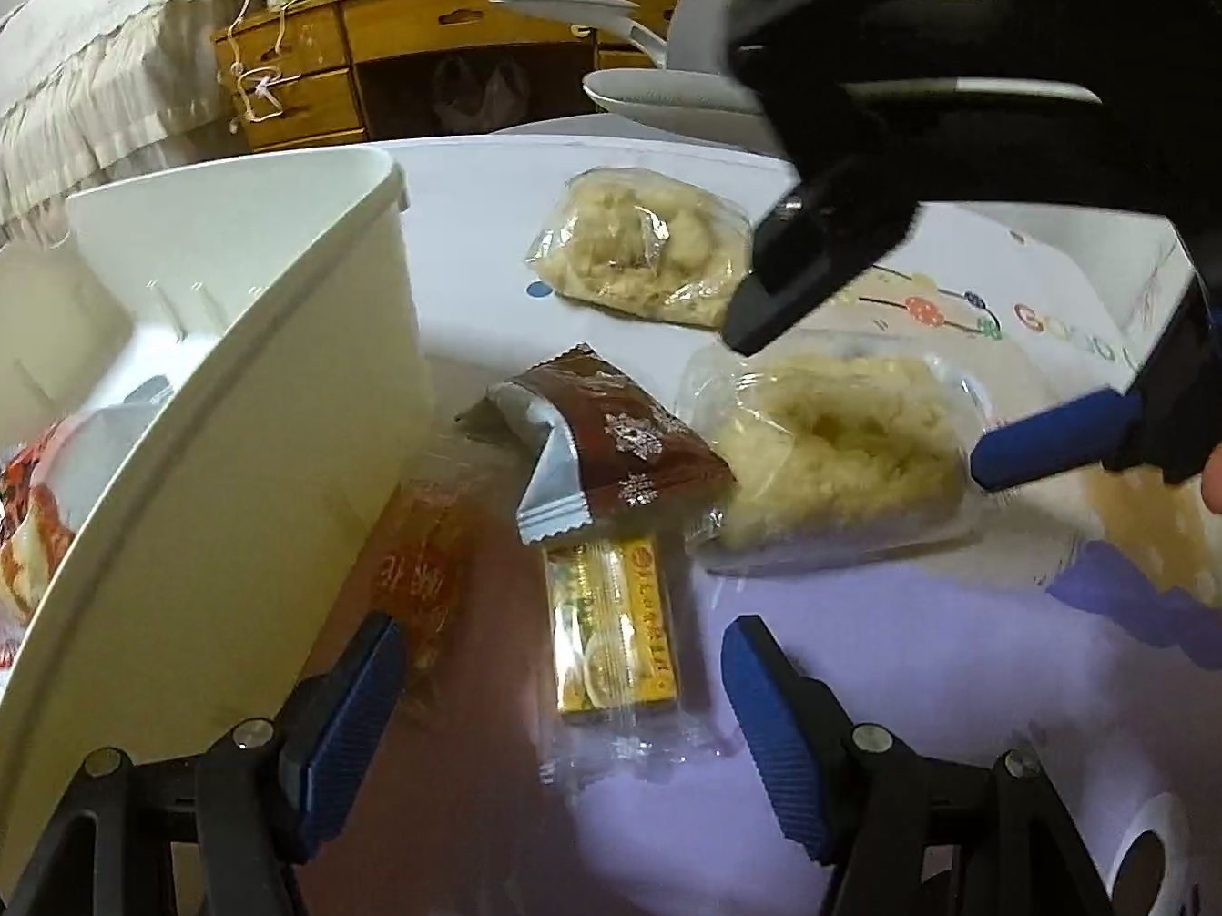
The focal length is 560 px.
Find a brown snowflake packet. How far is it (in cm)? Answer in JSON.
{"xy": [616, 448], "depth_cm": 12.8}
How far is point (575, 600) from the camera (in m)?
0.125
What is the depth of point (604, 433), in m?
0.129
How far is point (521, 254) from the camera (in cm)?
22.6
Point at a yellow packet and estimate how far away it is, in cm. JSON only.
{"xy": [620, 630], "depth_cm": 12.0}
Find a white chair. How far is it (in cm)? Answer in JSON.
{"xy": [670, 93], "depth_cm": 29.7}
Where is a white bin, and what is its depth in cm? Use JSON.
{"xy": [269, 412], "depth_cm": 9.5}
